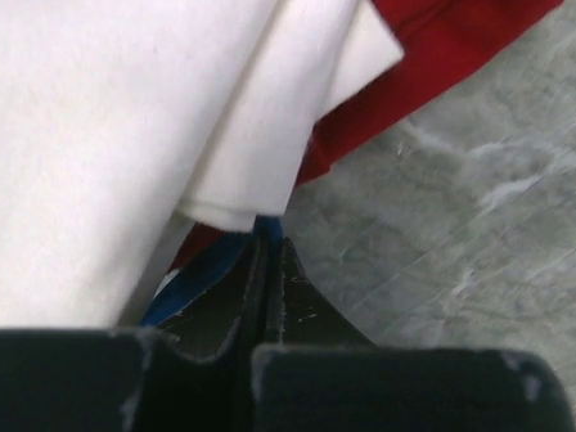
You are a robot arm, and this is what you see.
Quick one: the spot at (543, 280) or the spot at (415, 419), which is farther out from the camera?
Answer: the spot at (543, 280)
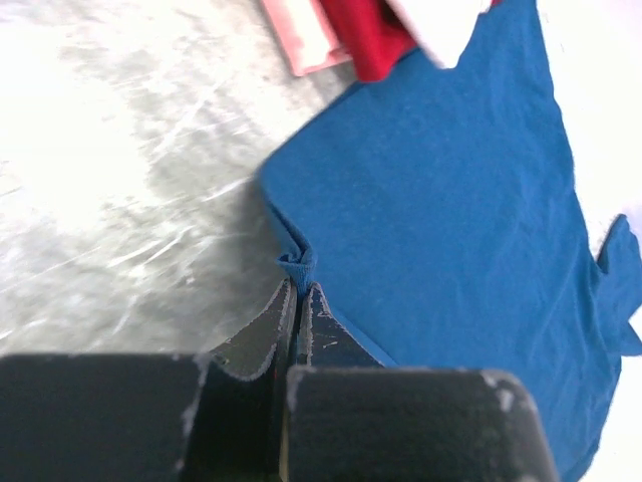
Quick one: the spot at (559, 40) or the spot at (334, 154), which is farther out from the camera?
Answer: the spot at (559, 40)
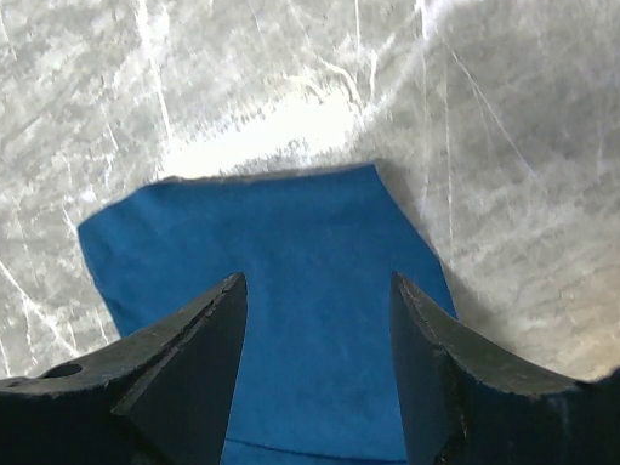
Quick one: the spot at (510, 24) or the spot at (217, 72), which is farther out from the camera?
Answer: the spot at (217, 72)
